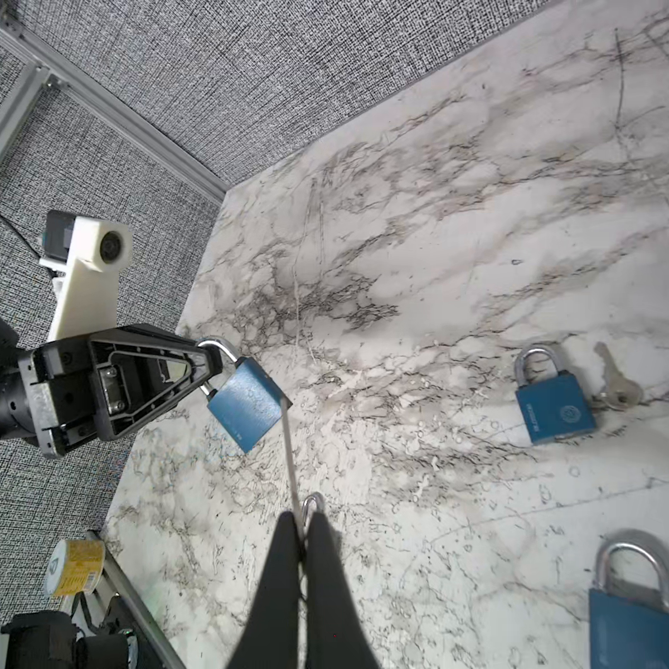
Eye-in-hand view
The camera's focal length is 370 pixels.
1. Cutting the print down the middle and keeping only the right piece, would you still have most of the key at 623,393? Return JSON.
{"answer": "yes"}
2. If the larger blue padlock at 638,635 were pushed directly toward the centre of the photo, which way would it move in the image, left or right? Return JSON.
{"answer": "left"}
